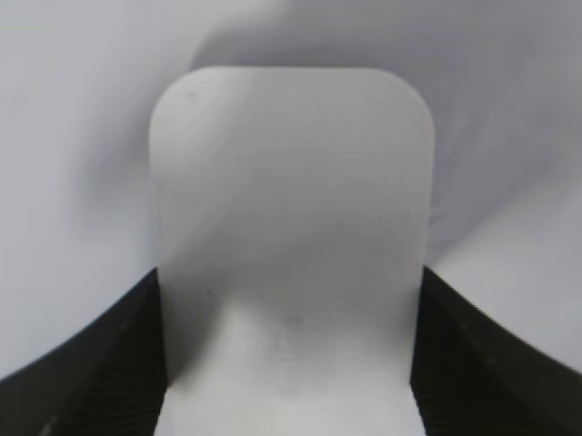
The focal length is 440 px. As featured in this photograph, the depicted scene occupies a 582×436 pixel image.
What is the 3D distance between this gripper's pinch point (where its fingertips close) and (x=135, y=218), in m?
0.058

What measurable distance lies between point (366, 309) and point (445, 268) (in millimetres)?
67

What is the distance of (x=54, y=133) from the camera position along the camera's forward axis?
0.135 m

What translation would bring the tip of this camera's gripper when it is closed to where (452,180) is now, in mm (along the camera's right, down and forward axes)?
(53, -32, 25)

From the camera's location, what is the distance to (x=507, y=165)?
0.145 m

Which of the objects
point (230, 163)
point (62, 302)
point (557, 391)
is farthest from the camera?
point (62, 302)

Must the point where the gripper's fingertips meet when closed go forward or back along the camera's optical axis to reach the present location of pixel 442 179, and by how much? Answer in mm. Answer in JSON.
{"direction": "forward", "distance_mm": 24}

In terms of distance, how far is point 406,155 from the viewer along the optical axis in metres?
0.093

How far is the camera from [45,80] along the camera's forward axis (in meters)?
0.130

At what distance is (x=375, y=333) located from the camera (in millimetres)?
103

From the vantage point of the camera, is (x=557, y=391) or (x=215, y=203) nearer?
(x=557, y=391)

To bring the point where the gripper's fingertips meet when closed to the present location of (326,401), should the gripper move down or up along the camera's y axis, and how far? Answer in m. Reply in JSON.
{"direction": "down", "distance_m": 0.022}

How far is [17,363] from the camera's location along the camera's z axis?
0.164 m

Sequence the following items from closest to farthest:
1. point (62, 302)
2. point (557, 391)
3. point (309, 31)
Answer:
point (557, 391) < point (309, 31) < point (62, 302)

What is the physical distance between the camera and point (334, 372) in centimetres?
10.5

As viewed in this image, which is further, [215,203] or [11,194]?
[11,194]

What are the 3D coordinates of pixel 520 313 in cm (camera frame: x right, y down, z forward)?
(8.3, 4.1, 16.4)

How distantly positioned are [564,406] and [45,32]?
14.5cm

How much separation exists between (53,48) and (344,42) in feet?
0.270

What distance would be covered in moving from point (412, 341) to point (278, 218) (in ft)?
0.150

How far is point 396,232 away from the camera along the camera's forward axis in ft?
0.318

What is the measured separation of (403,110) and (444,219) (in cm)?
7.0

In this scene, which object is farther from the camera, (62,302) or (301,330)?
(62,302)

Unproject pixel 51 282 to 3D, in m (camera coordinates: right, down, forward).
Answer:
(-0.082, 0.027, 0.153)

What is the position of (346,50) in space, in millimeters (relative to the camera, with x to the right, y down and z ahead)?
(16, -44, 129)

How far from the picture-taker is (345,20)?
12.7 cm
